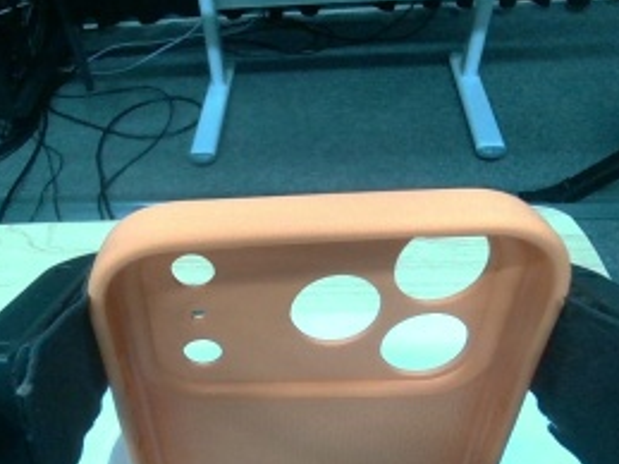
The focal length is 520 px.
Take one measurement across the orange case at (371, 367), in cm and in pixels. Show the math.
True size ≈ 7.0 cm
Endpoints: (106, 367), (534, 367)
Apparent size = 534 - 106 = 428 px
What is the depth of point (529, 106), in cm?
143.7
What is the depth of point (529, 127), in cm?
137.6
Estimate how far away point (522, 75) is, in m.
1.54
